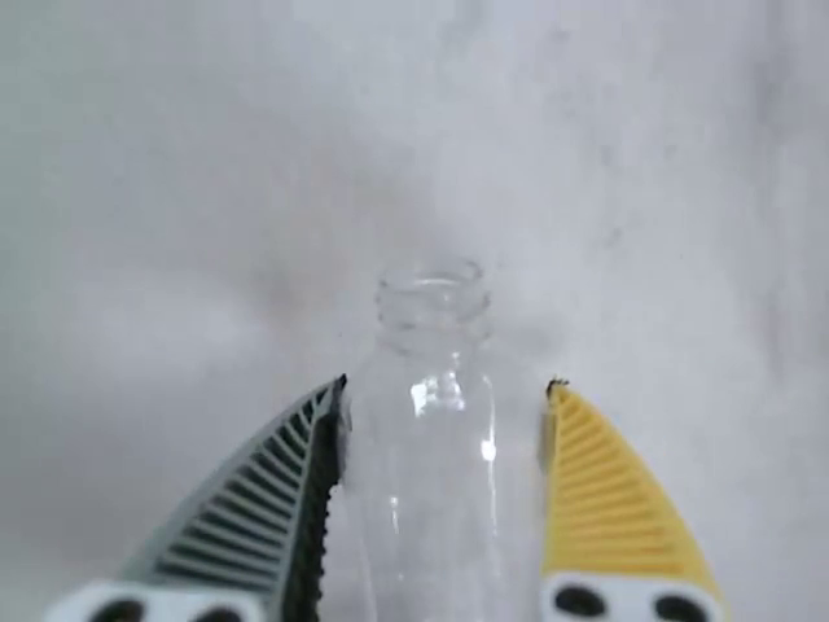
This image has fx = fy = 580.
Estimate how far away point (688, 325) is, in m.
0.147
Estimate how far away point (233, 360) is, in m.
0.150
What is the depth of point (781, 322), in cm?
14.7
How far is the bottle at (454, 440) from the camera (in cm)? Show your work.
Real size ~ 4.0 cm
Edges: (349, 440), (538, 440)
Size in the image = 538 - 349 = 189 px
Distance from the camera = focal length * real size / size in the image = 580 * 4.0 / 189 = 12.3 cm
